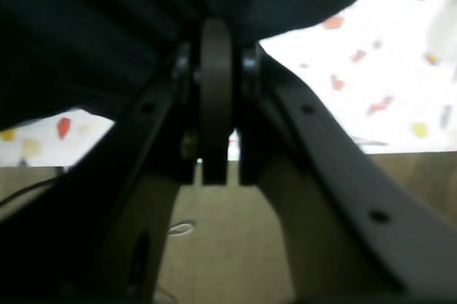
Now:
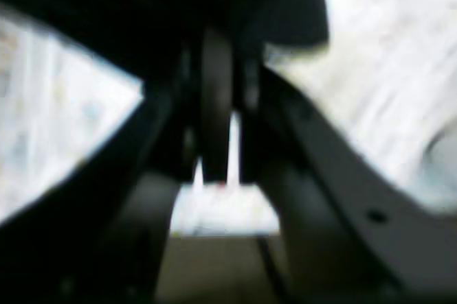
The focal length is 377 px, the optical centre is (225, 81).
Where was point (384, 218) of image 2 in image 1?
on the gripper
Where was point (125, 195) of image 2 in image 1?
on the gripper
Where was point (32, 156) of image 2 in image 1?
hidden
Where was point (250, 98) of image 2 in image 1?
on the gripper
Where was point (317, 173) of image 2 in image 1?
on the gripper
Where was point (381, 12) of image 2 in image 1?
out of view
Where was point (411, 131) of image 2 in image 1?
out of view
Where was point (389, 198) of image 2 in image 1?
on the gripper
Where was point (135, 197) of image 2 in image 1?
on the gripper
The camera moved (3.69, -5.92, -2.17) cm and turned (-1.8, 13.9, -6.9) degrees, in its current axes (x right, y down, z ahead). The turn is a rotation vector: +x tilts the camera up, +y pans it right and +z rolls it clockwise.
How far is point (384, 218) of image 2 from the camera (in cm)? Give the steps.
Same point in image 1: it moves with the camera, so can't triangulate
Depth ≈ 5.7 cm
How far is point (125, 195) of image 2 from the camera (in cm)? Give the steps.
Same point in image 1: it moves with the camera, so can't triangulate
Depth ≈ 6.1 cm
